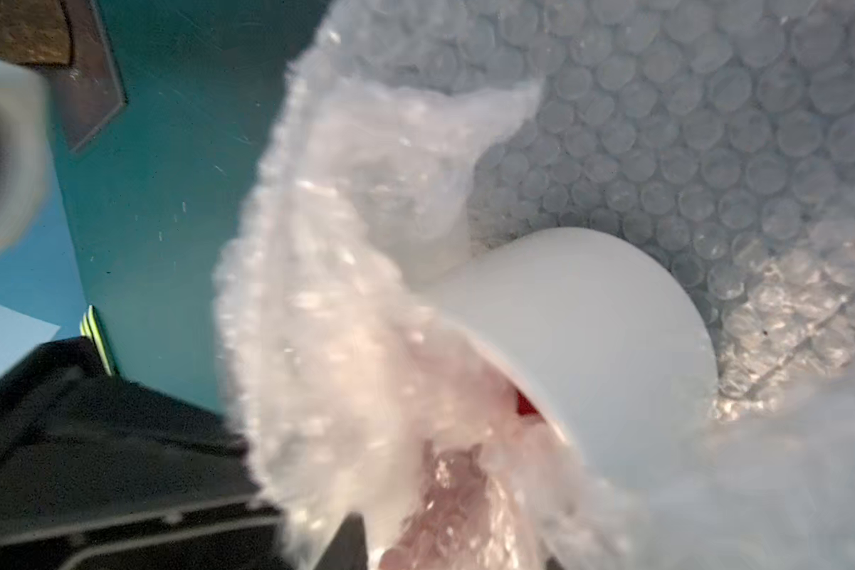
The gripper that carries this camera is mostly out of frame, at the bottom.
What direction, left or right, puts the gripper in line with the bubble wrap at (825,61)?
Right.

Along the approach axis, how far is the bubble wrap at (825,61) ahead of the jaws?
4.6 centimetres.

